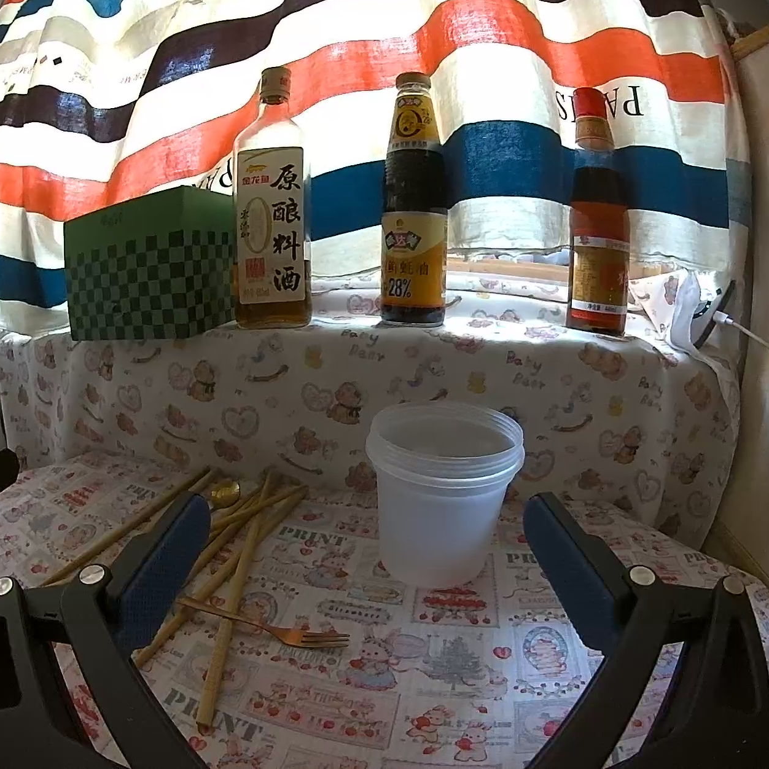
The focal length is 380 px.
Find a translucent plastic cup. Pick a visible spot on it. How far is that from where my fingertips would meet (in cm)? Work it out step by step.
Where the fingertips would meet: pixel (371, 488), depth ~ 12.9 cm
Translucent plastic cup: pixel (441, 493), depth ~ 19.0 cm
Ahead = object depth - fingertip depth = 19.0 - 12.9 = 6.1 cm
Right of the fingertips ~ 3.8 cm
Down from the fingertips ~ 2.0 cm
Distance = sqrt(ahead**2 + right**2 + down**2) = sqrt(6.1**2 + 3.8**2 + 2.0**2) = 7.5 cm
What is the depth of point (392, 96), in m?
0.28
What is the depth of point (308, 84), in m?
0.28
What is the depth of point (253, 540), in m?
0.26
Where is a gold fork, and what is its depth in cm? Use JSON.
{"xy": [301, 632], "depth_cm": 18.1}
